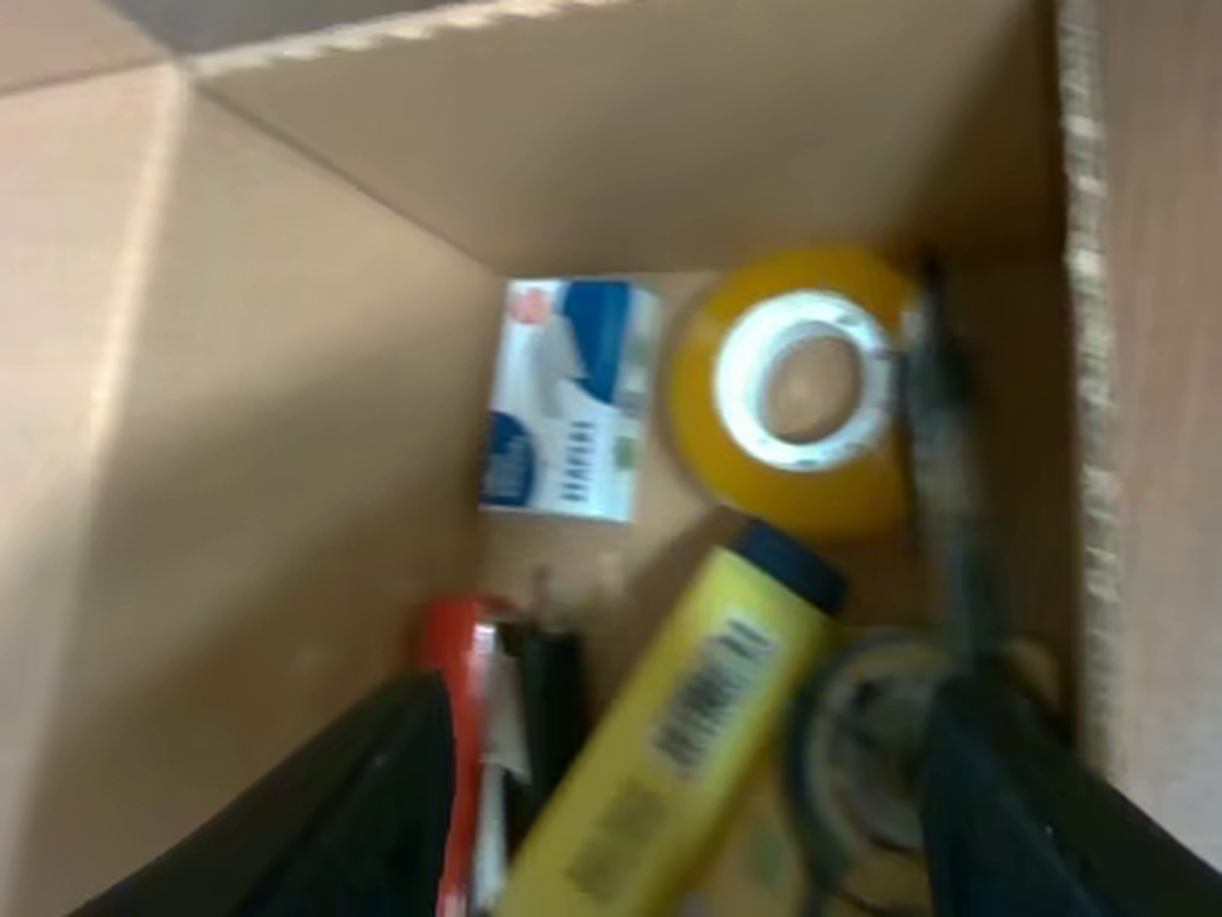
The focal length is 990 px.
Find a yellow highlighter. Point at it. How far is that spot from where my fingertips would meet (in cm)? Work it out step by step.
Where the fingertips would meet: pixel (670, 720), depth ≈ 9.5 cm
Yellow highlighter: pixel (633, 815), depth ≈ 15.0 cm
Forward = object depth − fingertip depth = 15.0 − 9.5 = 5.5 cm
Right of the fingertips ≈ -0.6 cm
Down from the fingertips ≈ 3.4 cm
Distance = √(forward² + right² + down²) = √(5.5² + (-0.6)² + 3.4²) = 6.5 cm
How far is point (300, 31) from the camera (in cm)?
29.8
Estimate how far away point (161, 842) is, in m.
0.15
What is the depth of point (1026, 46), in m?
0.12
